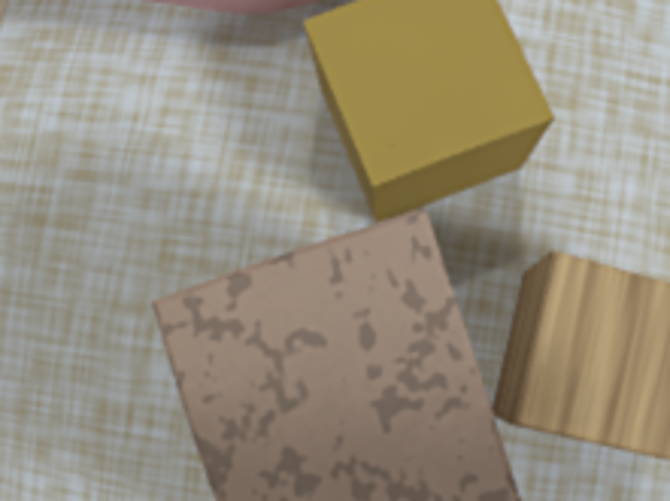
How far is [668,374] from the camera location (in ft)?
0.41

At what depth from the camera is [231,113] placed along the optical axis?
174 millimetres

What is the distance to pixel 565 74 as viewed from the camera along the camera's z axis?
0.556 feet

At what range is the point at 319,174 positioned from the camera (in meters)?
0.17

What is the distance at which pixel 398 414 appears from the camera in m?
0.08

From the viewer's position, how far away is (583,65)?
16.9cm

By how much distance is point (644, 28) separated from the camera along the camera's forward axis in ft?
0.56

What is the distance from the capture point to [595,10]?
172 mm

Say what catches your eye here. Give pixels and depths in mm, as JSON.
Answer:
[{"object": "cube", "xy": [601, 356], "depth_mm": 126}]
